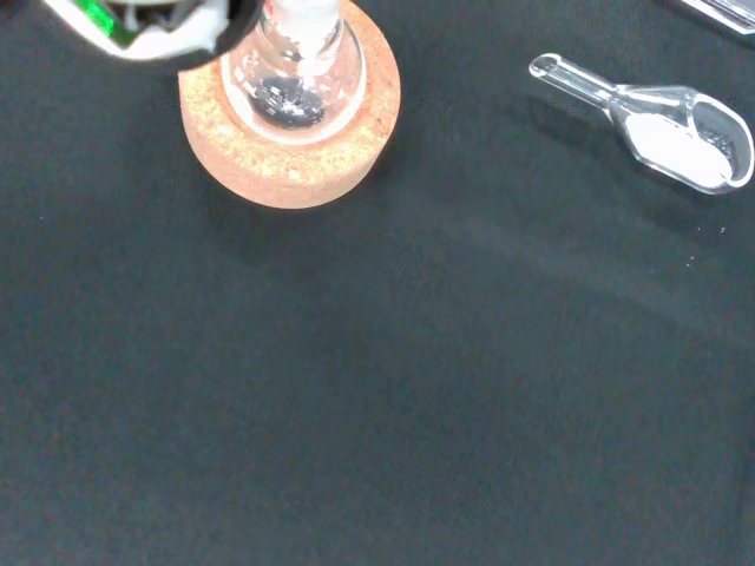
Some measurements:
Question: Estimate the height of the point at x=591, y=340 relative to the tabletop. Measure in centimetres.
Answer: It's 0.0 cm up.

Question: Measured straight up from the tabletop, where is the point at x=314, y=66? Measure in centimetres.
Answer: Its height is 5.1 cm.

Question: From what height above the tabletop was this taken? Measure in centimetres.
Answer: It's 26.5 cm up.

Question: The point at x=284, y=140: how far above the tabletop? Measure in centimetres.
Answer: Its height is 2.9 cm.

